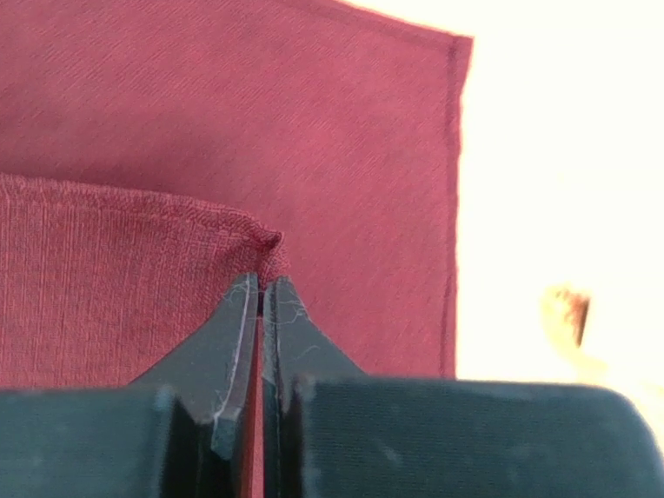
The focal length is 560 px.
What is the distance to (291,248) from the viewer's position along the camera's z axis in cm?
22.2

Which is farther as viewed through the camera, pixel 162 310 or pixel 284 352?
pixel 162 310

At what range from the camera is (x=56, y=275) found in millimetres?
166

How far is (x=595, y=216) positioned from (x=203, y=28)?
255 mm

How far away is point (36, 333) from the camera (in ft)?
0.536

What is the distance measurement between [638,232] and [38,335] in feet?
1.148

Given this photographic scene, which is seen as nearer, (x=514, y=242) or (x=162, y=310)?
(x=162, y=310)

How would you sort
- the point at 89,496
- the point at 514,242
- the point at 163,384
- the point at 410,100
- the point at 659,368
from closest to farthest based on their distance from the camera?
1. the point at 89,496
2. the point at 163,384
3. the point at 410,100
4. the point at 514,242
5. the point at 659,368

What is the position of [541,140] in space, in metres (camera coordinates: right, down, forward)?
(0.113, -0.060, 0.319)

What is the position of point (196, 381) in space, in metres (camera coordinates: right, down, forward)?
(-0.019, 0.019, 0.078)

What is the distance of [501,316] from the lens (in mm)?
299

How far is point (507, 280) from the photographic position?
0.302 m

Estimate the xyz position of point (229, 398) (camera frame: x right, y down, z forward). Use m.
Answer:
(-0.013, 0.019, 0.073)

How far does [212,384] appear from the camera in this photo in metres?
0.078

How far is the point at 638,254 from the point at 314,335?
1.087ft

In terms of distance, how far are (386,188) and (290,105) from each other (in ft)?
0.188

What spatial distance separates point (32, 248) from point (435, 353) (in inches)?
7.17

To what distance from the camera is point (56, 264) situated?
0.165m

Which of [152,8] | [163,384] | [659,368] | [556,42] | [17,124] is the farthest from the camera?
[659,368]

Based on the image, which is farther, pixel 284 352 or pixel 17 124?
pixel 17 124

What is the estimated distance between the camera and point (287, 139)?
0.725 feet

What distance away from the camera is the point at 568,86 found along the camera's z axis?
13.16 inches

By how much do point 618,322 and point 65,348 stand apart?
294 millimetres
